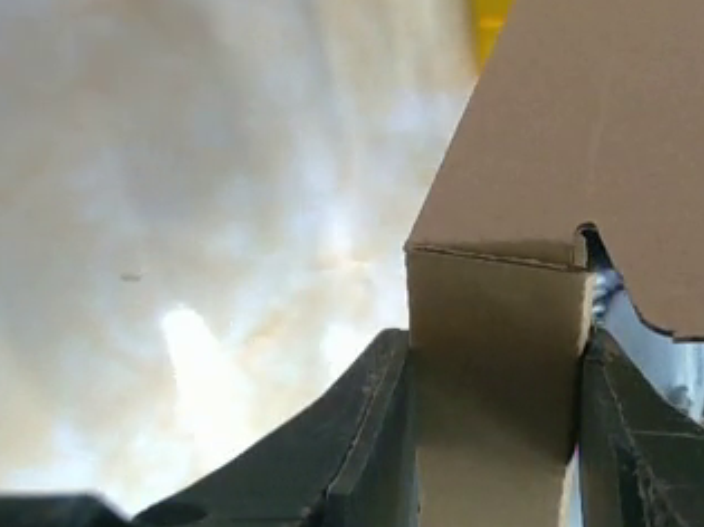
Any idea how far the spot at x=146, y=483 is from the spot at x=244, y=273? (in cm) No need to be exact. About 7 centimetres
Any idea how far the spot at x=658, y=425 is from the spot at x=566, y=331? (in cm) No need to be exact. About 3 centimetres
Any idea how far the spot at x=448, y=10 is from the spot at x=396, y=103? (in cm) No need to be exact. About 6 centimetres
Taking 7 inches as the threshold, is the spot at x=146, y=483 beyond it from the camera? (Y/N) Y
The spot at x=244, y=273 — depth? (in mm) About 271 millimetres
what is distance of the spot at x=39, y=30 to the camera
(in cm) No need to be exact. About 20 centimetres
